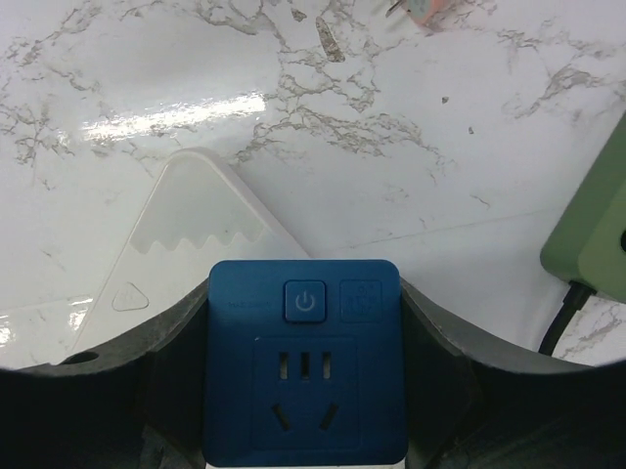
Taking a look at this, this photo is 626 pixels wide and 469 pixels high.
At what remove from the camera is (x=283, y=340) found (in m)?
0.112

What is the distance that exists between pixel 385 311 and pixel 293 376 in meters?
0.033

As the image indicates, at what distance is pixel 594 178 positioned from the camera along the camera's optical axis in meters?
0.212

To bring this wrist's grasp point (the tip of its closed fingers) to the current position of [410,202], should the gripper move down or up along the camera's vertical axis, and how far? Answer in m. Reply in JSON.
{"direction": "up", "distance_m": 0.039}

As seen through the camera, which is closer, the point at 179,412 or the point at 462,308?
the point at 179,412

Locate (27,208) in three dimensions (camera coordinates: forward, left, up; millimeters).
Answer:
(207, 155, 15)

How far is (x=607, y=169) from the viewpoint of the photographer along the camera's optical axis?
205mm

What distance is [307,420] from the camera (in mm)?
106

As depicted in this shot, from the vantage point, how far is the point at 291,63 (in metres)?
0.207

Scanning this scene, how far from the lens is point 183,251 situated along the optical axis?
0.188m

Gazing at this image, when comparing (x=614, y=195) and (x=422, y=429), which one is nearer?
(x=422, y=429)

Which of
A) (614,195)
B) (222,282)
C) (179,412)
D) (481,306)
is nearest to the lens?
(179,412)

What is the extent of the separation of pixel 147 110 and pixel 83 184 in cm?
5.3

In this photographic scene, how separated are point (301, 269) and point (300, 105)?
0.397 ft

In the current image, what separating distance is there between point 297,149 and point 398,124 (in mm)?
58

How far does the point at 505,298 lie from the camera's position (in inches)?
8.78

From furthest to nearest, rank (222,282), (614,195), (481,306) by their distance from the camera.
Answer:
(481,306) > (614,195) > (222,282)

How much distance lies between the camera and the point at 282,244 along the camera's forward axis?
0.185 m

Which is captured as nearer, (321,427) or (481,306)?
(321,427)

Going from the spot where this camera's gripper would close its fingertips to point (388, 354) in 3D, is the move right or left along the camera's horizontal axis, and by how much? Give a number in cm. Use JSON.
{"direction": "right", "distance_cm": 2.5}

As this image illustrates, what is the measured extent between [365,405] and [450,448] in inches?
1.17

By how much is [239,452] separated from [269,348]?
2.9cm

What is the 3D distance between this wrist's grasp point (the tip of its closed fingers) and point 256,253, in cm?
4.5

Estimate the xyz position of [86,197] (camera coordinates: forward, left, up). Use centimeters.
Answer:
(20.8, 12.3, 2.1)

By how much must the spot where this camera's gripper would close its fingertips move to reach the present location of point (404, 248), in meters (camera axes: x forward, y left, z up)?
(0.069, -0.055, 0.013)

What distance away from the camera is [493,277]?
22.2cm

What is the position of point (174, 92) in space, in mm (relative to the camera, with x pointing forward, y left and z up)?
(205, 74, 77)
